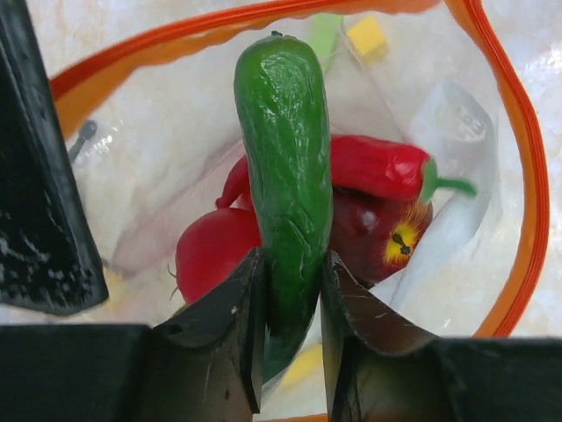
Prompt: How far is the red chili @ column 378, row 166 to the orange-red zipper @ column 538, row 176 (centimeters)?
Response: 19.4

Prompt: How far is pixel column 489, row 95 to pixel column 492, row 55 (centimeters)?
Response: 3.0

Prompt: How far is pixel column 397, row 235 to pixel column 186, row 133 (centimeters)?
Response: 29.0

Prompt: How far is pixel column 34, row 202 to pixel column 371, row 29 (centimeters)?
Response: 29.6

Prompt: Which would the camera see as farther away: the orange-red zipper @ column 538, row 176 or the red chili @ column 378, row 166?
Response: orange-red zipper

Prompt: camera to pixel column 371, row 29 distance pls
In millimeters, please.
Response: 305

